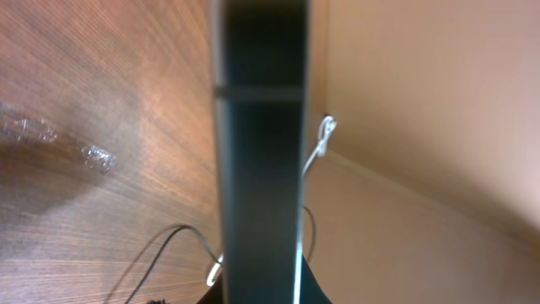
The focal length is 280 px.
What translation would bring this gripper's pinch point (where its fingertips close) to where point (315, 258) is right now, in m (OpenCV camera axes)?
(0.142, 0.295, 0.753)

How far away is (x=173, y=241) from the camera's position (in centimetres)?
36.3

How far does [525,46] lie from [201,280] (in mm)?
618

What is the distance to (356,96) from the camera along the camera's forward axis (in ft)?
2.083

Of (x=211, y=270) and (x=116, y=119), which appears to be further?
(x=211, y=270)

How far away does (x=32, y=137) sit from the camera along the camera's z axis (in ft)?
0.533

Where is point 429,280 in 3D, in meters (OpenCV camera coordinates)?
(0.459, 0.368, 0.779)

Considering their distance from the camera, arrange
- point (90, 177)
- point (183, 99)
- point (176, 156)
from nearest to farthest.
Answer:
point (90, 177) → point (183, 99) → point (176, 156)

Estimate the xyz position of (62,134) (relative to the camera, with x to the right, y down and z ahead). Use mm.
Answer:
(-136, -12, 177)

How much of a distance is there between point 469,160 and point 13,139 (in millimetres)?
769

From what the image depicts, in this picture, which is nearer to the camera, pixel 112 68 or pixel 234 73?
pixel 234 73

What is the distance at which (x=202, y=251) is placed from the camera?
46.2 cm

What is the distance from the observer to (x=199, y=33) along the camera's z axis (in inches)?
9.46

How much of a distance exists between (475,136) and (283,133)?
0.646 m

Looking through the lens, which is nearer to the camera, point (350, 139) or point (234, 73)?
point (234, 73)

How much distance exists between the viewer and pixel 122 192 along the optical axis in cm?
24.6

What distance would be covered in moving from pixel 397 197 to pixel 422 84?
0.491 m

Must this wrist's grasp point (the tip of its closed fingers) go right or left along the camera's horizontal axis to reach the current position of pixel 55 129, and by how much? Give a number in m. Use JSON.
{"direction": "left", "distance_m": 0.135}

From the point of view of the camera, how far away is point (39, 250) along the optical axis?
199mm

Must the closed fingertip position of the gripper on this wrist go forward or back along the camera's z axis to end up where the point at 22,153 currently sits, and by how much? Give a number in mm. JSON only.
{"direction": "forward", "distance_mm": 66}

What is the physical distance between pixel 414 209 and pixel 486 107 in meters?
0.480

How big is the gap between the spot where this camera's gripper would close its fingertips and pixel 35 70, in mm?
161

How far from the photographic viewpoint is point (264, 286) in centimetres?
5.2

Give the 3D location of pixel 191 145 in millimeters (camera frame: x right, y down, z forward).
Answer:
(-87, -8, 305)

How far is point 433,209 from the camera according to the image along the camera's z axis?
854 millimetres

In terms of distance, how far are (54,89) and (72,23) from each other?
1.58 inches

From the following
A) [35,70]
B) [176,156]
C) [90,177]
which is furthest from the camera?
[176,156]
